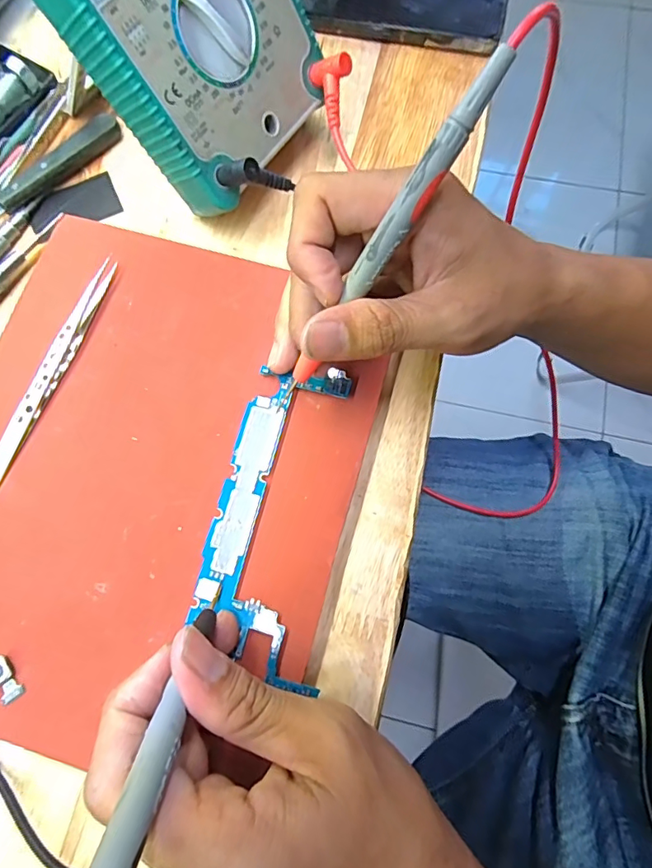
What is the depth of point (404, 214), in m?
0.184
